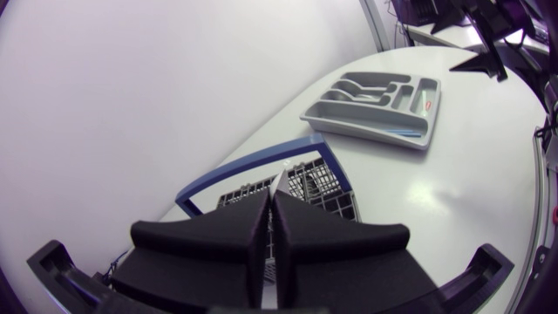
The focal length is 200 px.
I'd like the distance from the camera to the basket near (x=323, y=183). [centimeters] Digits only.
25.6
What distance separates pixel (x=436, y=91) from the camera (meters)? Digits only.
0.371
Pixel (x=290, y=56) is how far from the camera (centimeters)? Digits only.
78.7
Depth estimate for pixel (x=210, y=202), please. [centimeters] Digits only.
55.2
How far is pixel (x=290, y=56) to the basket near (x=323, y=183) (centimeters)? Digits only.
68.0
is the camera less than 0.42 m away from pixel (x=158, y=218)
No.
